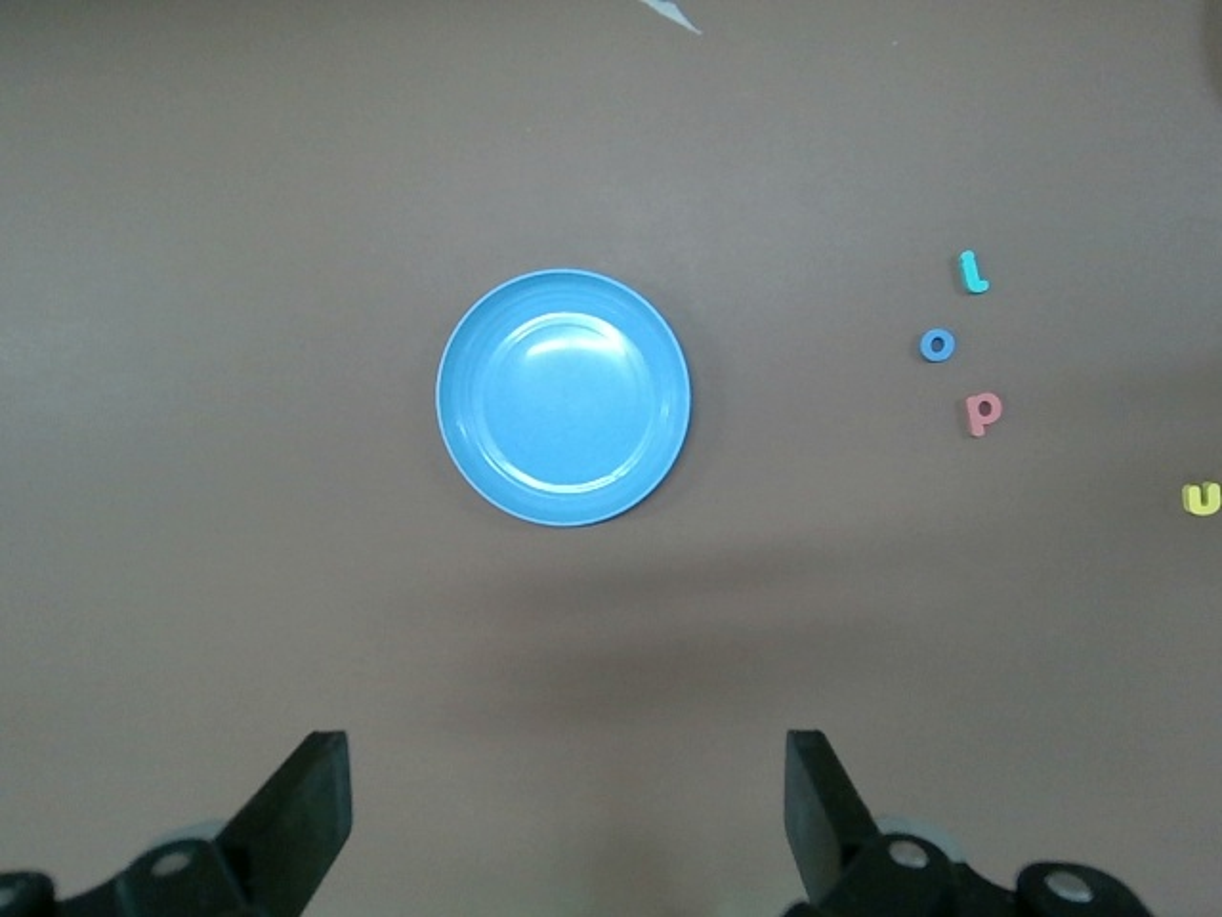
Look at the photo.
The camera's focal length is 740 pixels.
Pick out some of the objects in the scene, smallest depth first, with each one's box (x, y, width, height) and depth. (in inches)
- blue letter o: [920, 329, 37, 34]; 22.3 in
- pink letter p: [964, 392, 38, 45]; 22.5 in
- blue plate: [437, 269, 254, 256]; 23.1 in

